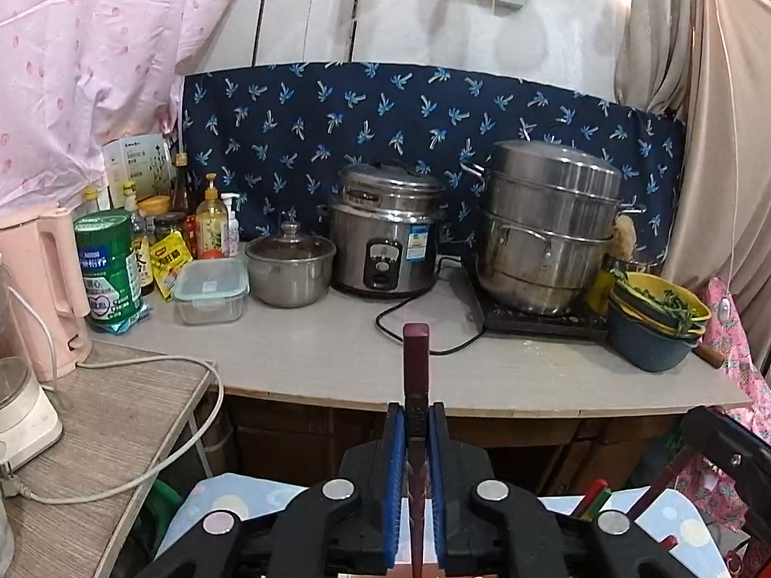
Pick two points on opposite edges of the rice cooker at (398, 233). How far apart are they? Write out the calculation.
Actual span ≈ 22.7 cm
Edge pixels: (330, 221), (437, 240)
Span in pixels = sqrt((437 - 330)^2 + (240 - 221)^2) = 109 px
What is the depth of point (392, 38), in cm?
89.2
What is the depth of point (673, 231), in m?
0.922
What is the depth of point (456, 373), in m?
0.622
